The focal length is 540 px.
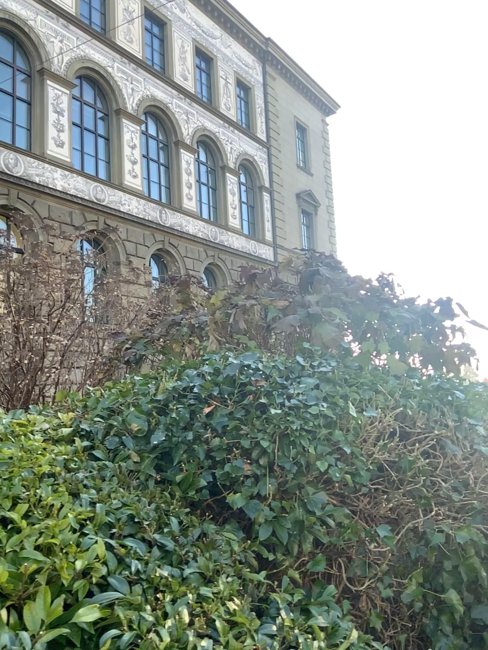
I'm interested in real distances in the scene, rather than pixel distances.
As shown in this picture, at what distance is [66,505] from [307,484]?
82 centimetres

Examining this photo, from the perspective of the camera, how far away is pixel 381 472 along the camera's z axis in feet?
6.84

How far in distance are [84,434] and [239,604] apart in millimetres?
842

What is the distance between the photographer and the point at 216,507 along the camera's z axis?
1766mm

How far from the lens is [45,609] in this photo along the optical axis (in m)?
1.09

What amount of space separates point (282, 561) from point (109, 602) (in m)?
0.64

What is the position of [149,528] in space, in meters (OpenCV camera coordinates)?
(-0.26, 0.58, 1.50)

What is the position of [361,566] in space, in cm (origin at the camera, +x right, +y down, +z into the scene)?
(42, 87, 190)

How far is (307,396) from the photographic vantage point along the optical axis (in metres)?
2.00

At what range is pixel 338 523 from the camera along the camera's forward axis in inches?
71.5

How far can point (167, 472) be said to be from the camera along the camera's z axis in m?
1.84

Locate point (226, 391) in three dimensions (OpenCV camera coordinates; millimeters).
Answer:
(-62, 272, 2006)

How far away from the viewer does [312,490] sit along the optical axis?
1.82 metres

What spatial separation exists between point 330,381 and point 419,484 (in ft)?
1.71

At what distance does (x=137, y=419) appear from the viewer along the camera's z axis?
1.92 m

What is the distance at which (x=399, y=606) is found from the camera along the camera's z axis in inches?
74.4

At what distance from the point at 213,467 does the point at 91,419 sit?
0.48 metres
